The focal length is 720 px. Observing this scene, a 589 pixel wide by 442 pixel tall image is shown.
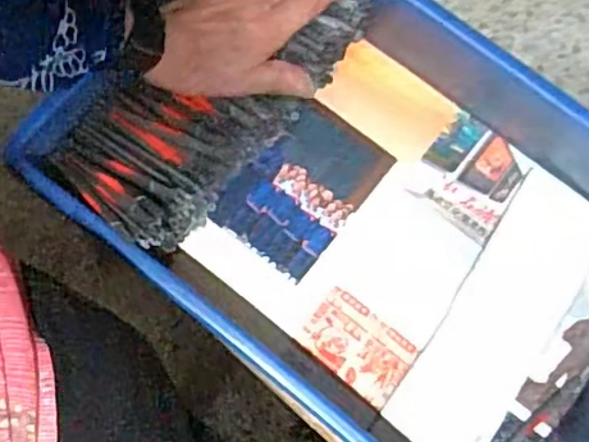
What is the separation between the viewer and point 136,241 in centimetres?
44.6

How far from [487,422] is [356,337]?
0.105 m

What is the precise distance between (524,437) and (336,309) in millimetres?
156

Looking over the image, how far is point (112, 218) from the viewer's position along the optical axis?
1.458 feet

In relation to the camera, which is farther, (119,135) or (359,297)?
(359,297)

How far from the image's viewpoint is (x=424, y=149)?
57.8 centimetres

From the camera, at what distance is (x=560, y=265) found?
0.574 m

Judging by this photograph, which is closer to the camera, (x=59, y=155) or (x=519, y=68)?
(x=59, y=155)

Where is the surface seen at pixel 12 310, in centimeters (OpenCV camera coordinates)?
(-12.2, 3.9, 29.2)

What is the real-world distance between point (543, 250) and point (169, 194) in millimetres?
290

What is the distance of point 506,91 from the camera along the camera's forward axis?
551 millimetres

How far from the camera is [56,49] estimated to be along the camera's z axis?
0.370 meters

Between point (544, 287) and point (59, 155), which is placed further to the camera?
point (544, 287)

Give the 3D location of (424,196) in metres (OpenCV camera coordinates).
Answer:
(0.093, -0.018, 0.569)

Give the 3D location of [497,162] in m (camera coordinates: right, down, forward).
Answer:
(0.148, -0.044, 0.585)

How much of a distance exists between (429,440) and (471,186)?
190 millimetres

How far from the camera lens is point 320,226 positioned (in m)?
0.549

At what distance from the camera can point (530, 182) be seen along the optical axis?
58.7cm

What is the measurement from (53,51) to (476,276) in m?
0.348

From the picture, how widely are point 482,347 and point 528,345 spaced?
0.033 metres

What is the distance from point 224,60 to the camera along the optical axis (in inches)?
17.75
